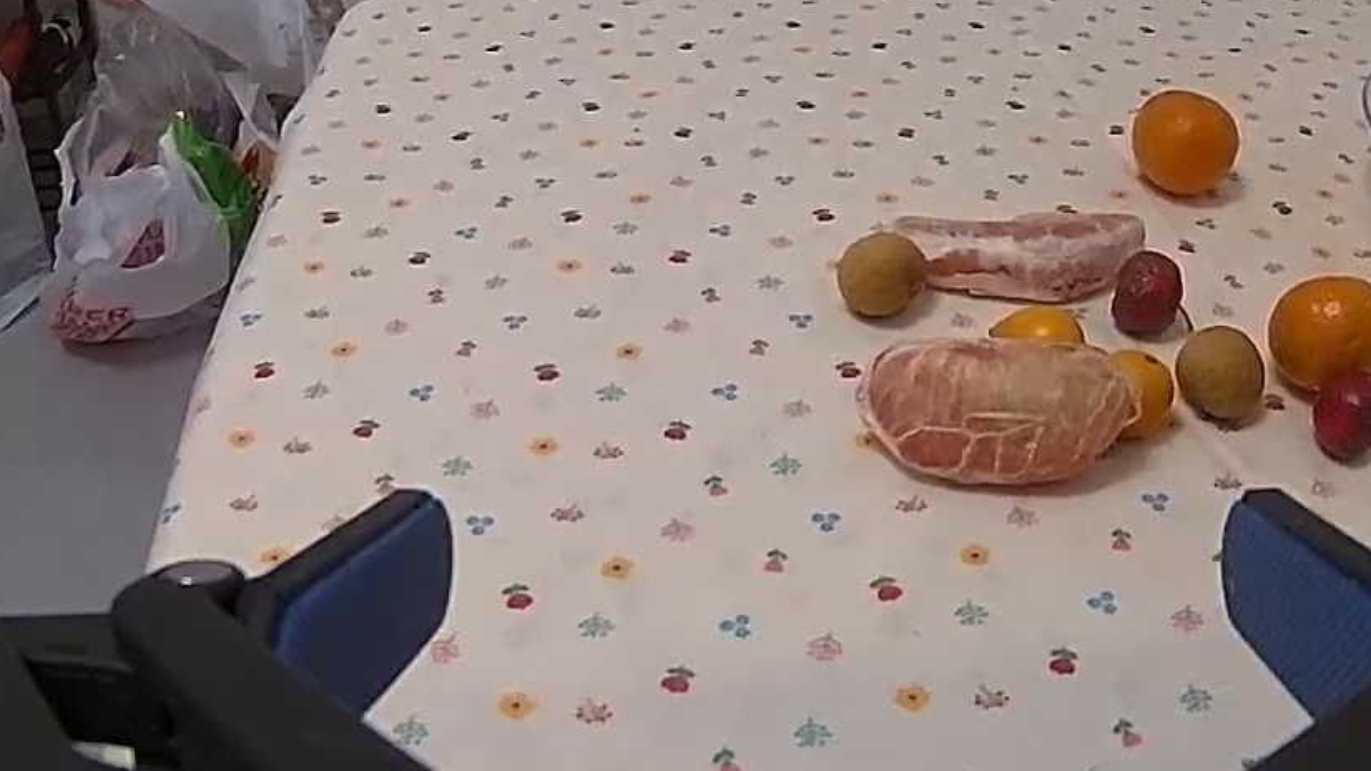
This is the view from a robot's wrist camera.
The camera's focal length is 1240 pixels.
Suppose the picture is shown in a mirror. Does the small orange at (x=1184, y=138) then appear on the right?
(A) yes
(B) no
B
Would the left-right distance between the small orange at (x=1184, y=138) and the peeled pink pomelo segment at (x=961, y=407) start shrinking if the small orange at (x=1184, y=138) rolled toward the right of the picture?
(A) no
(B) yes
A
If the peeled pink pomelo segment at (x=961, y=407) were slid straight up to the top edge of the photo, would it still be in the left half?
(A) no
(B) yes
A
